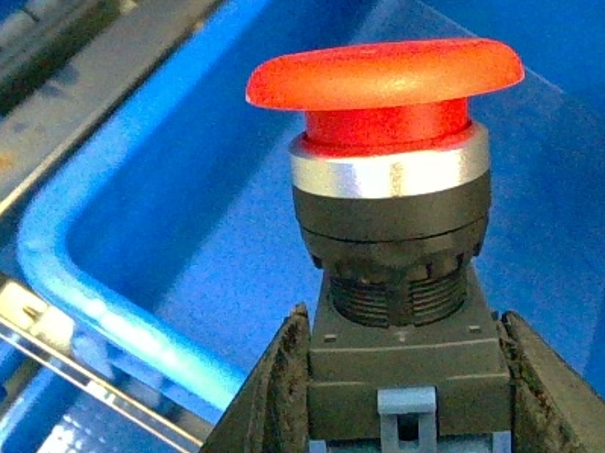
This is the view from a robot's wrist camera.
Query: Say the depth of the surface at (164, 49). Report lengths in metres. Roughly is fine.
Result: about 0.42 m
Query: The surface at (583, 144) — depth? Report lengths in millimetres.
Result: about 537 mm
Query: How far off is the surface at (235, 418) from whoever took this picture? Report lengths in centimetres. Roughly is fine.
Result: about 8 cm
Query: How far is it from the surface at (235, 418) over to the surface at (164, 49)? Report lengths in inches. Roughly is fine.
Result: about 15 in
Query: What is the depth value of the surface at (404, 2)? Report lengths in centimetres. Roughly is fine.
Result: about 55 cm
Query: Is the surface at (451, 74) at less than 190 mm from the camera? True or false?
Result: true
